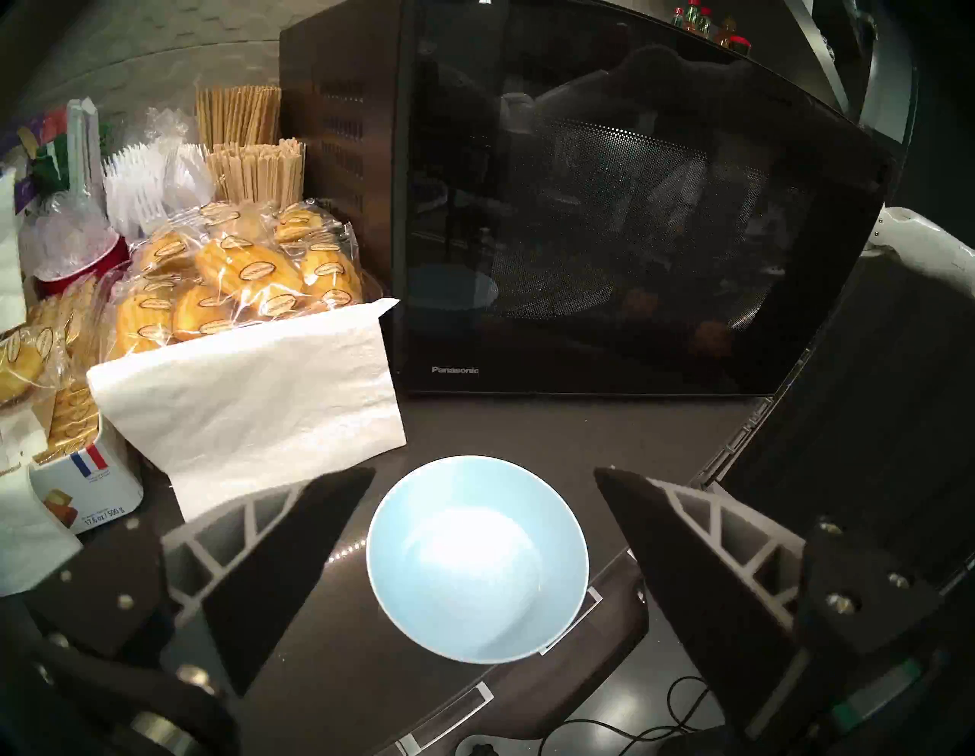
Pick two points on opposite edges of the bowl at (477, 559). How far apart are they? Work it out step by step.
Actual size ≈ 11.9 cm
Edges: (371, 519), (583, 599)
Size in pixels = sqrt((583 - 371)^2 + (599 - 519)^2) = 227 px
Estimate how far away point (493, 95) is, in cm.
20.2
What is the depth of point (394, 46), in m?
0.188
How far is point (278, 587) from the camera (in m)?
0.074
